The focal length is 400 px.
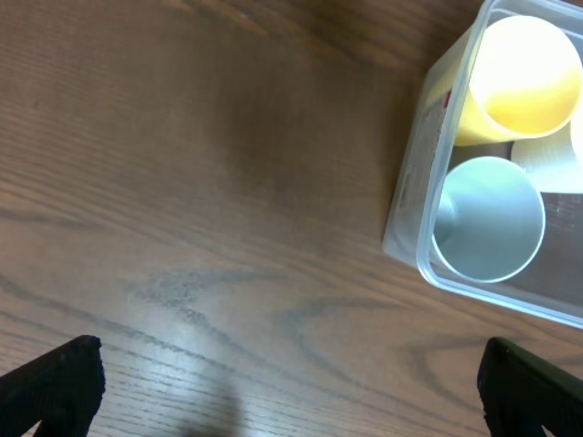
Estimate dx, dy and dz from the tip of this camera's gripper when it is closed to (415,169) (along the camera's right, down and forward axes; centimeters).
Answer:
(8.7, -6.8, 17.7)

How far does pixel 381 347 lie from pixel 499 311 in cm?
10.7

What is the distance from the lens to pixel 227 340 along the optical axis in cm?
30.8

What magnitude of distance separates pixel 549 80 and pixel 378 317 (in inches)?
8.18

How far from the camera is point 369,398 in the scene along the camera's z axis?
32.2 cm

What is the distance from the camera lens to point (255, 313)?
1.019 ft

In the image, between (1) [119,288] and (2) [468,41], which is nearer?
(2) [468,41]

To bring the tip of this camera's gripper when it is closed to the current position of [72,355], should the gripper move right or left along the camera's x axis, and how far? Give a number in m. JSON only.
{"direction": "left", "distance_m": 0.045}

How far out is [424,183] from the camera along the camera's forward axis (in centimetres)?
24.4

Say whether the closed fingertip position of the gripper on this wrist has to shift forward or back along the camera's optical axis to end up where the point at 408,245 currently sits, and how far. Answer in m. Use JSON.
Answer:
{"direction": "forward", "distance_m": 0.170}

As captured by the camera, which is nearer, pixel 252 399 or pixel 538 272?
pixel 252 399

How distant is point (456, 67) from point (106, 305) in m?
0.296

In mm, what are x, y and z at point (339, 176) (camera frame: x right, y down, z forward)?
(38, -34, 319)

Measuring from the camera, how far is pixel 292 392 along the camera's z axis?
1.031 feet

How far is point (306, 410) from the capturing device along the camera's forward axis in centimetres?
31.6

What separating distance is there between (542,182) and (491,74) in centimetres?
9.6

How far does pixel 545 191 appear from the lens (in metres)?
0.321

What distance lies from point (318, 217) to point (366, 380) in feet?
0.454

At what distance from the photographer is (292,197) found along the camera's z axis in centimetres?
31.5

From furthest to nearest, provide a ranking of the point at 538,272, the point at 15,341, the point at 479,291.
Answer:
1. the point at 538,272
2. the point at 15,341
3. the point at 479,291

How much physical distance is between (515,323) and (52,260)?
378 millimetres

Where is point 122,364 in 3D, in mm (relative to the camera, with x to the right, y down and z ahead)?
(-130, 112, 298)

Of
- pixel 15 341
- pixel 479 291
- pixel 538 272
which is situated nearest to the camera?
pixel 479 291

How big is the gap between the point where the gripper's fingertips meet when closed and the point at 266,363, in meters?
0.232

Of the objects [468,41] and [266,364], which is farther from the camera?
[266,364]

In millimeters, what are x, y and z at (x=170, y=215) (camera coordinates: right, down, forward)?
(-93, -2, 303)

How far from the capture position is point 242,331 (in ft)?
1.015
